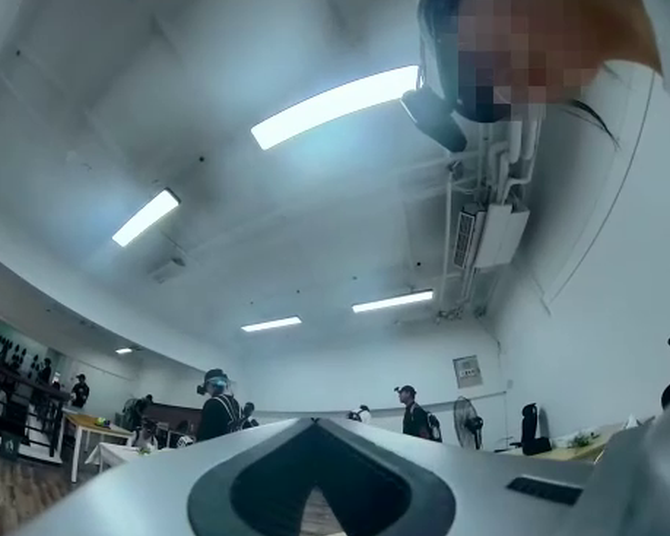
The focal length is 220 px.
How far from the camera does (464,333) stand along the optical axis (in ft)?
12.81

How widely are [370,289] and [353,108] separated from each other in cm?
305.9

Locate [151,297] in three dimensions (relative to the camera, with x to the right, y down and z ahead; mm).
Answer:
(-3406, 416, 3305)

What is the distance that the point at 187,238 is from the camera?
3.06 meters

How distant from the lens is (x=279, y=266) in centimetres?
353.0

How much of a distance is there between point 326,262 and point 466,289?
2390 mm

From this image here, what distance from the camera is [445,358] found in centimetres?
375.0

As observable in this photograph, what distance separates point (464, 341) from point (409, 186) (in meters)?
3.13

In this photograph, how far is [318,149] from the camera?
2373 millimetres

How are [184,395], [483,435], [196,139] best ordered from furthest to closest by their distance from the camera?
1. [184,395]
2. [483,435]
3. [196,139]

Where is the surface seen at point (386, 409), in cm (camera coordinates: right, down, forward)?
(102.4, 266.9, 360.9)

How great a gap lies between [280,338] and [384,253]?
3346mm

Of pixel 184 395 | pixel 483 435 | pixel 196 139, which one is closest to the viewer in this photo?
pixel 196 139

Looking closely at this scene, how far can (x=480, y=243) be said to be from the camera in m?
2.40

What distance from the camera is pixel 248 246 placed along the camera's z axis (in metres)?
3.17

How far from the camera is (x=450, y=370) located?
3.60 m

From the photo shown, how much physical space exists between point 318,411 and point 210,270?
11.504 feet

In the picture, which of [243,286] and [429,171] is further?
[243,286]

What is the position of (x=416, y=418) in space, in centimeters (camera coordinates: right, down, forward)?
(107.1, 185.1, 228.6)

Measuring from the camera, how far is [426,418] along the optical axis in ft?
7.44

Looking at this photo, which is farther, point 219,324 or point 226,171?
point 219,324

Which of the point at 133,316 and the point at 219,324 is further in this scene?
the point at 219,324

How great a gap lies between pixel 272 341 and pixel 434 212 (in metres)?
4.54
